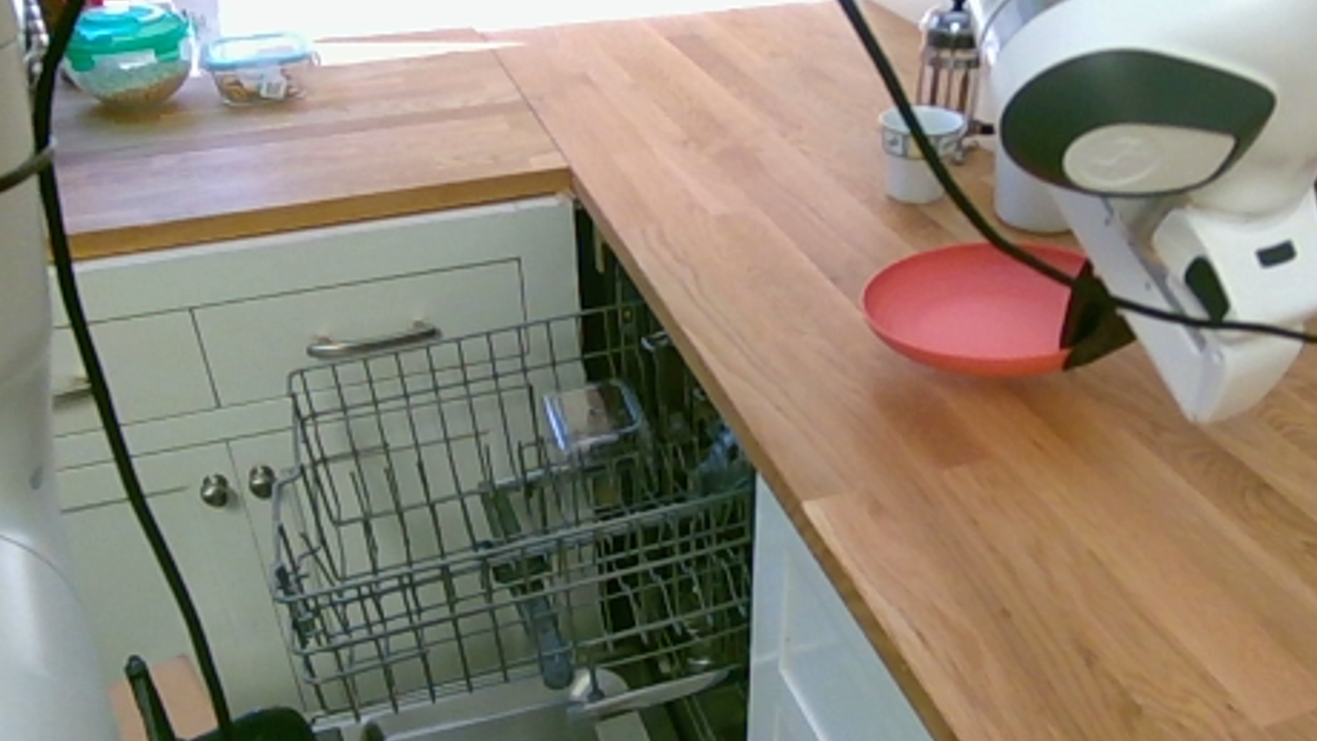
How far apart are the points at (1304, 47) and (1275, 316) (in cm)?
13.9
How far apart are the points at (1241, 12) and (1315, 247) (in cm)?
15.7
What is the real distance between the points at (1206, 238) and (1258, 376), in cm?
8.3
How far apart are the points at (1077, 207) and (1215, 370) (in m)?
0.14
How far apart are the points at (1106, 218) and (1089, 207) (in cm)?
1.6
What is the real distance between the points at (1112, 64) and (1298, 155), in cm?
11.5
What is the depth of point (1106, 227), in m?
0.63
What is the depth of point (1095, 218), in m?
0.64
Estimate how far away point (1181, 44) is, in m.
0.44
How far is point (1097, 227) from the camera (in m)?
0.64
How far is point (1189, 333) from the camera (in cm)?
58.4
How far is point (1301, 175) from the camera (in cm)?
50.7
